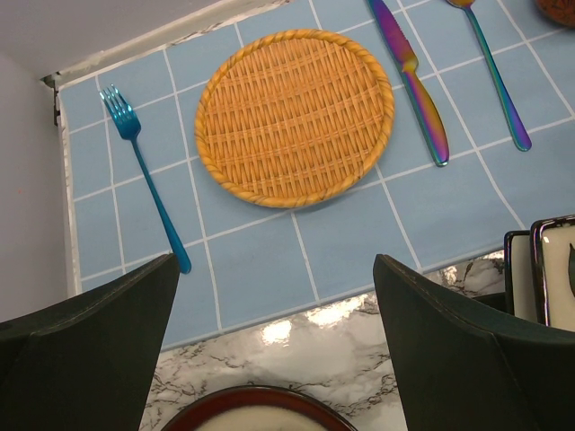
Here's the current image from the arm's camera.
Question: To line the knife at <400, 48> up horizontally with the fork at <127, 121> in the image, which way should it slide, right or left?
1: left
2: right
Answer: 1

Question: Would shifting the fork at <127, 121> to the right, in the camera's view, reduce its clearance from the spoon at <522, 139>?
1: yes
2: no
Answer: 1

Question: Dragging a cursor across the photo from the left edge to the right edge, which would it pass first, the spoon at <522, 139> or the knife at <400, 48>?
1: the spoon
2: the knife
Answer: 2

